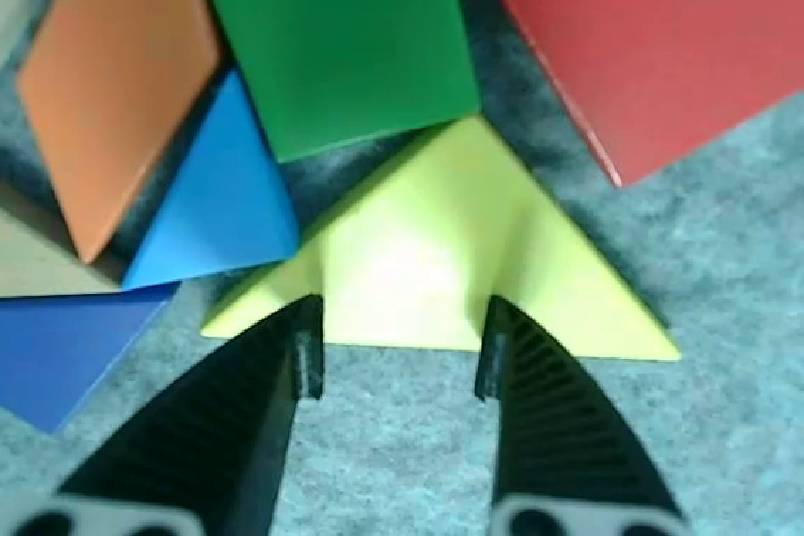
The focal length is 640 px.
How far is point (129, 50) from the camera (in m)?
0.10
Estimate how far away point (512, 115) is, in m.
0.12
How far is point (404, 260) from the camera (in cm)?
12.7
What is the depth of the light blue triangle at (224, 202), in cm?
12.1
